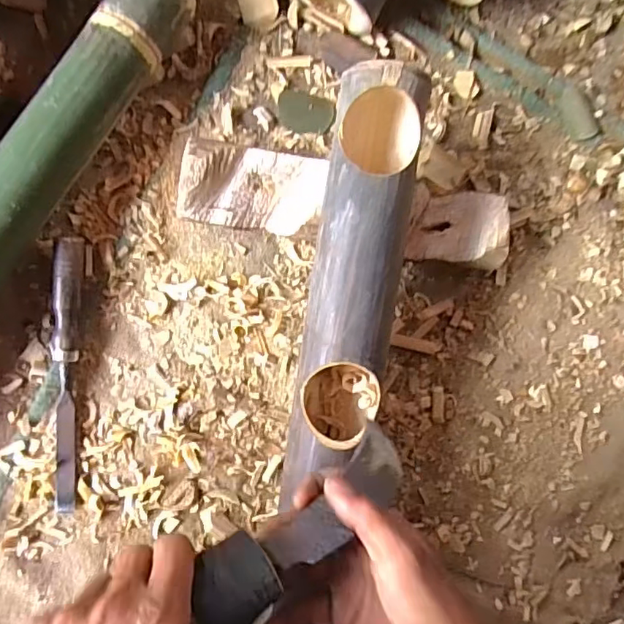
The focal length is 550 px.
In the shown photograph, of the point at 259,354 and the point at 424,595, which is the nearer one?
the point at 424,595

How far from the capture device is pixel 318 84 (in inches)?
20.82

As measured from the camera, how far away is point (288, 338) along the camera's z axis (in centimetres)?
52.4

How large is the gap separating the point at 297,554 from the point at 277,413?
0.18 m

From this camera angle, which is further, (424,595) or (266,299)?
(266,299)

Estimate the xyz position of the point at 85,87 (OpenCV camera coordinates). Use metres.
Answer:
(-0.183, -0.181, 0.441)

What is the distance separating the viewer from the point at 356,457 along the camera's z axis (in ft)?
1.30

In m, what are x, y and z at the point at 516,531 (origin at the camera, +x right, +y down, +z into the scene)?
(0.209, 0.223, 0.555)

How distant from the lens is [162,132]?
1.658 ft

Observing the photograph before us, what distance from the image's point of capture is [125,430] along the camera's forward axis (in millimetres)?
500

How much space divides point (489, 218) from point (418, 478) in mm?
261

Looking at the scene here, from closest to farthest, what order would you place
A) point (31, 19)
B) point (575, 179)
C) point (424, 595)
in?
1. point (424, 595)
2. point (31, 19)
3. point (575, 179)

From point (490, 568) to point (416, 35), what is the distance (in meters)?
0.54

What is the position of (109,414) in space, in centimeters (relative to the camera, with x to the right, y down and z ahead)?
(-18.5, 9.4, 49.8)

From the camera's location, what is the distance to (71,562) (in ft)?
1.61

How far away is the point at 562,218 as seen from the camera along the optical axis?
56.3 centimetres

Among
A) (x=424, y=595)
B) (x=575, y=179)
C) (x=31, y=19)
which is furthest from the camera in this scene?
(x=575, y=179)

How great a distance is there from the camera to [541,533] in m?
0.56

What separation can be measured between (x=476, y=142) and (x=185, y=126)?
0.940ft

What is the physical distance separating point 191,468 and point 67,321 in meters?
0.17

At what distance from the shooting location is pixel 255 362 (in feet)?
1.70

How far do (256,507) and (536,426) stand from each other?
0.961 feet
